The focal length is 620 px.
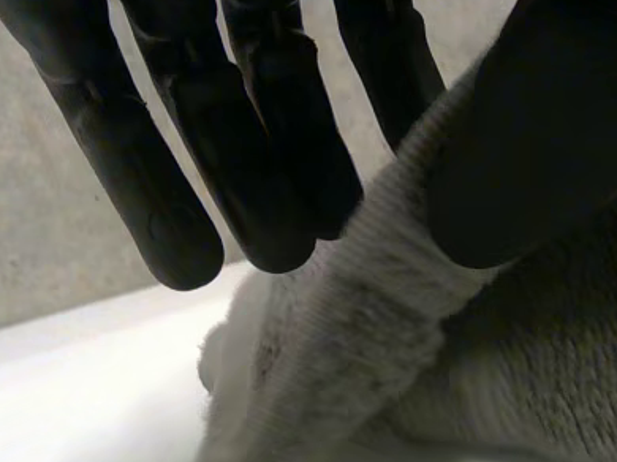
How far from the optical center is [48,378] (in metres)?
0.31

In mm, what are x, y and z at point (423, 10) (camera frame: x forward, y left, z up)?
(649, -119, 228)

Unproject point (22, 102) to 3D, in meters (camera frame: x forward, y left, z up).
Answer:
(0.528, 0.232, 0.105)

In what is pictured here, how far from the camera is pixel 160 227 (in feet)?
0.43

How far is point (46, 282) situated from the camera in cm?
54.0

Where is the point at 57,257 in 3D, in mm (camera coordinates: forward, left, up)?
(542, 213, -23)

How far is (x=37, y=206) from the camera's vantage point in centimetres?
53.5

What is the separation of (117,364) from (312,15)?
41.7 centimetres

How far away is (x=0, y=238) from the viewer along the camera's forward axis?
1.727ft

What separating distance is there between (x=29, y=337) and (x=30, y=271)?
9.9 cm

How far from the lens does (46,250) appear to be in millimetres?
539

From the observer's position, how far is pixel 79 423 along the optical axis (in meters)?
0.24

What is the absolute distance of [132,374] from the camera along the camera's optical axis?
28.7 centimetres

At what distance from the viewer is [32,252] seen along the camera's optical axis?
0.54 m
